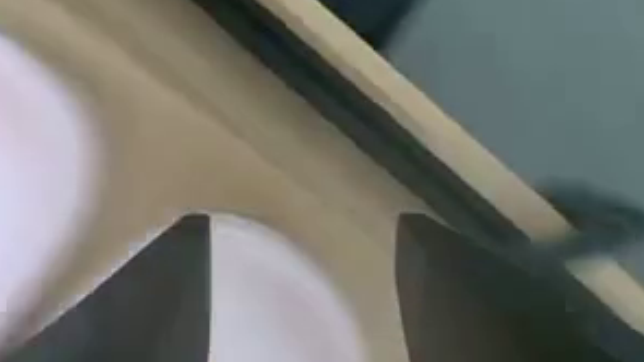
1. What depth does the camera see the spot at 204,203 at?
20.4 centimeters
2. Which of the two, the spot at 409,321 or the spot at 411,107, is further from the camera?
the spot at 411,107
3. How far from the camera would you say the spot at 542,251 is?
35.4 centimeters
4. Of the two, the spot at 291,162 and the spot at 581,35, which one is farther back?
the spot at 581,35
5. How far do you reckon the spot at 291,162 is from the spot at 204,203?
15.6 centimeters
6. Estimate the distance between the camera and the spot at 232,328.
19.2 centimeters
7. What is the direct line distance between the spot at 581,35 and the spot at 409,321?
122.9 centimeters
